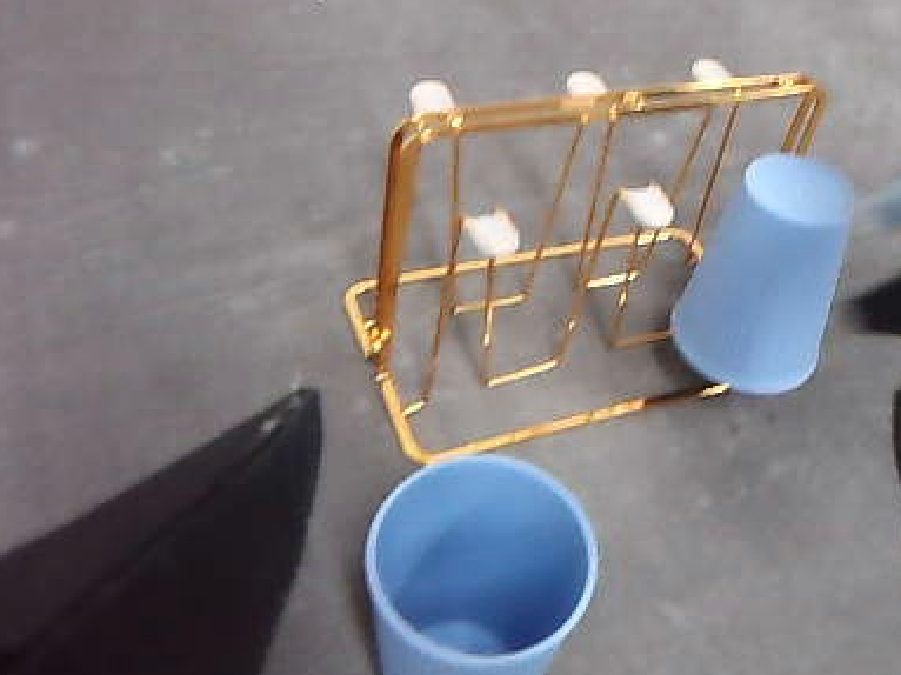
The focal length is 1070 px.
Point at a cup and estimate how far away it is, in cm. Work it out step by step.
Pixel: (756, 302)
Endpoints: (704, 256), (834, 289)
Size in the image = √((834 − 704)² + (289 − 256)²) = 134 px
Actual size ≈ 6.7 cm
Distance = focal length × actual size / size in the image = 1070 × 6.7 / 134 = 53.5 cm
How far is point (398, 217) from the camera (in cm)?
50.0
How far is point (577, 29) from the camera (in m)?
0.87
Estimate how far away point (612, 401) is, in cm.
59.4
